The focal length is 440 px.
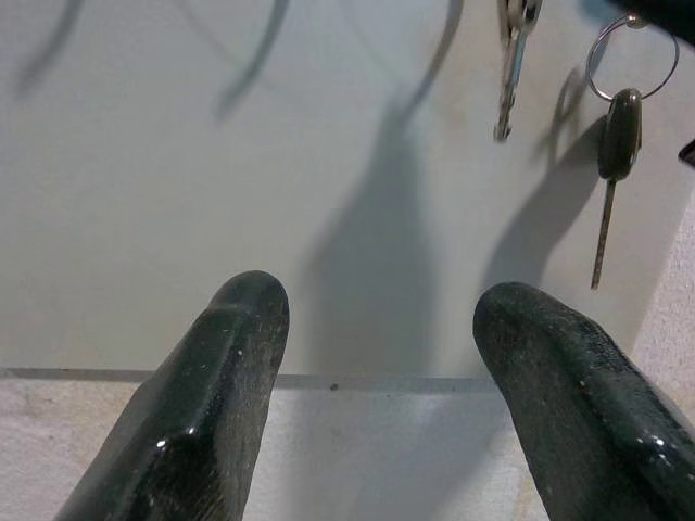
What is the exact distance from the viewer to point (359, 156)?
0.579ft

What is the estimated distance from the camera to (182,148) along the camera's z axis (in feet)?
0.55

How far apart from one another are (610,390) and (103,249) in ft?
0.58

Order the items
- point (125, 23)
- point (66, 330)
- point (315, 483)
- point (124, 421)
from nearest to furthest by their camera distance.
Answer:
point (124, 421), point (125, 23), point (66, 330), point (315, 483)

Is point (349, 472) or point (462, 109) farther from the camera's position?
point (349, 472)

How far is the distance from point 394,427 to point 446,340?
2.35 inches

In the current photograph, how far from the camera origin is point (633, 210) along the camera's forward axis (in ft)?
0.66

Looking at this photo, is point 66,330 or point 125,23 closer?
point 125,23

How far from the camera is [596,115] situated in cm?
18.2

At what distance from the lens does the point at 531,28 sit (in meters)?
0.17

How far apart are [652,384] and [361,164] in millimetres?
132

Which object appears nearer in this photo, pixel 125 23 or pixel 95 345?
pixel 125 23

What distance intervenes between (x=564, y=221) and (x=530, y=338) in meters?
0.14

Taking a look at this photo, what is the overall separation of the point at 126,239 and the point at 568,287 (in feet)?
0.64

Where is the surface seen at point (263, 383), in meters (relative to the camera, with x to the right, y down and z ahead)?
(-0.018, 0.024, 0.086)

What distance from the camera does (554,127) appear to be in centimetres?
18.2

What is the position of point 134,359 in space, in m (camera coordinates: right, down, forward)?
(-0.099, 0.046, 0.198)

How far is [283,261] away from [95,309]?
0.08m

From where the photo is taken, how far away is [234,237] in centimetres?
18.1

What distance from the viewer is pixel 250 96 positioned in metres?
0.16

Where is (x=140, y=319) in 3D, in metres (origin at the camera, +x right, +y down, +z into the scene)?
(-0.091, 0.027, 0.189)

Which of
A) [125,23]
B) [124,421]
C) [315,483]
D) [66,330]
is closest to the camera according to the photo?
[124,421]

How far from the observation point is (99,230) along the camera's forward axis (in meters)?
0.17
